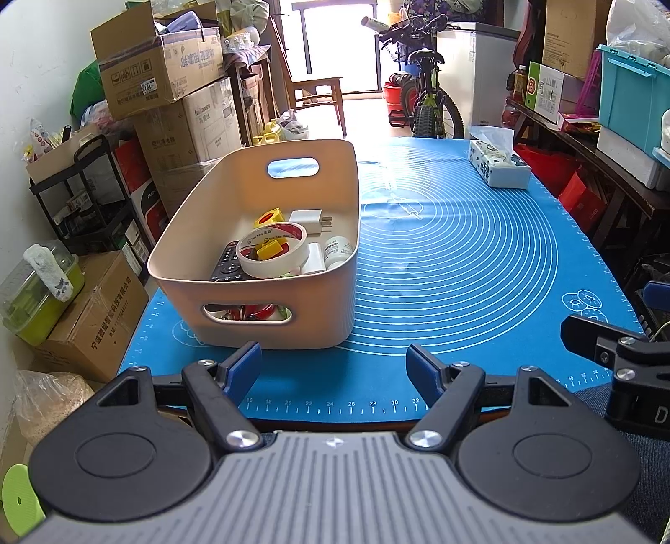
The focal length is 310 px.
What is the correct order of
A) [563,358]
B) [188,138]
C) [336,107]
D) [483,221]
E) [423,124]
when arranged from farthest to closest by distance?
[336,107]
[188,138]
[423,124]
[483,221]
[563,358]

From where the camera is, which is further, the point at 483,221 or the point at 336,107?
the point at 336,107

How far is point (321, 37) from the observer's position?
2444 millimetres

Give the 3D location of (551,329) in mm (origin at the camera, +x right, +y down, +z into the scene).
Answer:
(247, 63, 294)

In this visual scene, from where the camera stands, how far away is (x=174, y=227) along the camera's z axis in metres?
0.300

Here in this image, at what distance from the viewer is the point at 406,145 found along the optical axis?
68.5cm

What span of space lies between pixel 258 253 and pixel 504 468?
0.349 metres

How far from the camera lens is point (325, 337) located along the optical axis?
28.7cm

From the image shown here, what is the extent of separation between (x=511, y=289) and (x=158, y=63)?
1014mm

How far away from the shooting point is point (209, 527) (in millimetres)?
33

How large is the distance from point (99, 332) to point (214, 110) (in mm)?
867

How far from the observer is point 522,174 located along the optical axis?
49.4 cm

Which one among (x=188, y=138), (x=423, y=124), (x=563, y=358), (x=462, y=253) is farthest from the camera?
(x=188, y=138)

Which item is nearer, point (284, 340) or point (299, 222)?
point (284, 340)

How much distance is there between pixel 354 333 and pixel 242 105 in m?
1.294

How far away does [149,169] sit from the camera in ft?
3.301

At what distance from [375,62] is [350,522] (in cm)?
345.7

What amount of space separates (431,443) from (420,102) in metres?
1.233

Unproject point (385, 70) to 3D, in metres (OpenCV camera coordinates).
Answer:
(0.496, -2.113, 2.704)

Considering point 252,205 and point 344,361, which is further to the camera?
point 252,205

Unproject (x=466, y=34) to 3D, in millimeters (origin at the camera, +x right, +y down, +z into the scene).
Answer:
(670, -1243, 1153)

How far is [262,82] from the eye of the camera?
1694mm

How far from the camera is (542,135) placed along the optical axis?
108.0 centimetres
